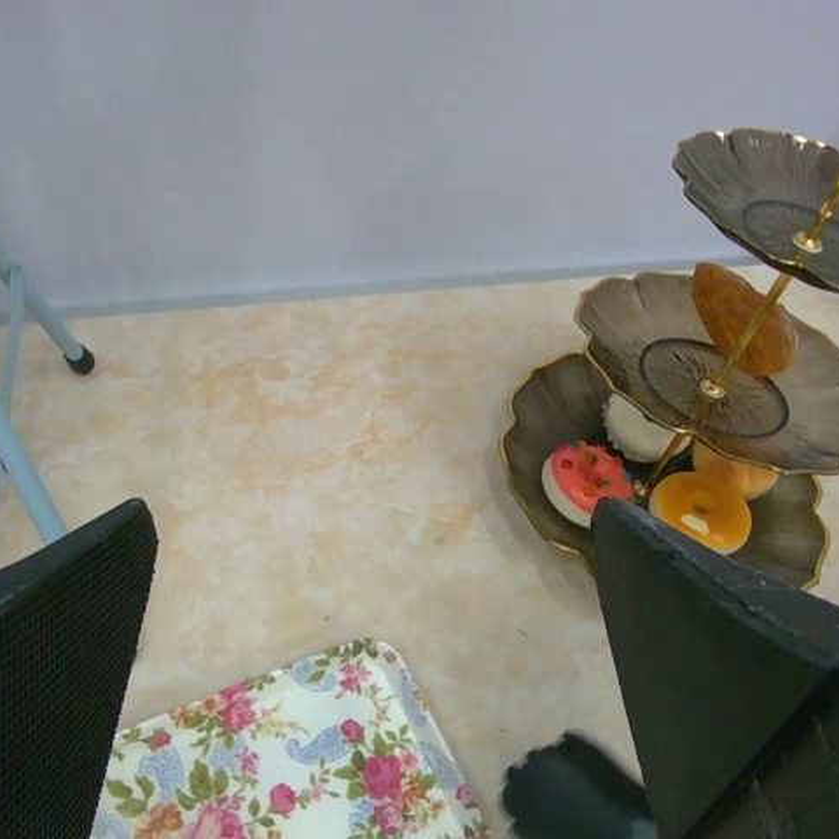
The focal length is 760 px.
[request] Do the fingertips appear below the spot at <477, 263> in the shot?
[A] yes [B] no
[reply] [A]
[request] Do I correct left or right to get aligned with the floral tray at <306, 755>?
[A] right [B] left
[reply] [B]
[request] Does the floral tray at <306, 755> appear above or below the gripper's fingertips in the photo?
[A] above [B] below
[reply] [B]
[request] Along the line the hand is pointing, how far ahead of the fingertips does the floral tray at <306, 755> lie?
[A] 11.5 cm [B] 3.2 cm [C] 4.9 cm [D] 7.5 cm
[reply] [C]
